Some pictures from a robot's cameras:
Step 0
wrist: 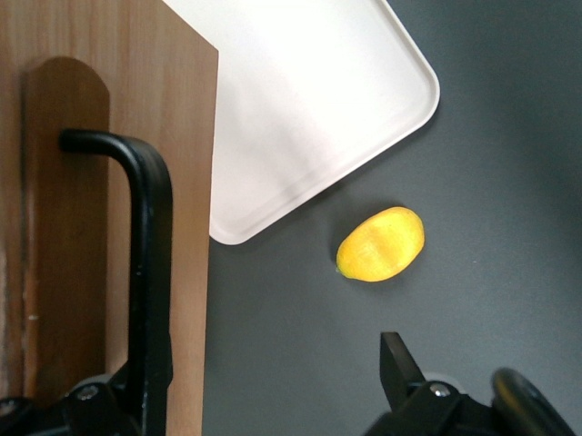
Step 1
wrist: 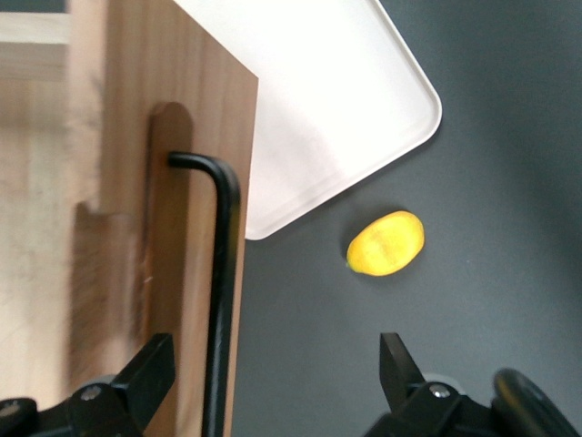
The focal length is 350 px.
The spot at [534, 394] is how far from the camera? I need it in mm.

92

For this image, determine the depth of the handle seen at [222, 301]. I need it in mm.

140

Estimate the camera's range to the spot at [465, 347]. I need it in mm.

380

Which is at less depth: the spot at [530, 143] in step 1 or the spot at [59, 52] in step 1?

spot at [59, 52] in step 1

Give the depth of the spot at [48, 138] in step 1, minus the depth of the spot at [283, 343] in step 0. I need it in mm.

-156

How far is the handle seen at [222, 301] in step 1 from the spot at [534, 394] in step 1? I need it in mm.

105

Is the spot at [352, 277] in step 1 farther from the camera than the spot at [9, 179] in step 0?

Yep.

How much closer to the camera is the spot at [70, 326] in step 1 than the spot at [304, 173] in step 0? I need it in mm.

229

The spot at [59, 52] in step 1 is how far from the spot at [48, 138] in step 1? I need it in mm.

87

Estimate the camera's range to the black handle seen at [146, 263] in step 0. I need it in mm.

98

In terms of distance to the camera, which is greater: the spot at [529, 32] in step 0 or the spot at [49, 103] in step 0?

spot at [529, 32] in step 0

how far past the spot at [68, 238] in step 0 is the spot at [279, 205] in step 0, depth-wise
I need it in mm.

250

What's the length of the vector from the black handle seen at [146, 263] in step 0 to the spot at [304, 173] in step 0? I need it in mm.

269

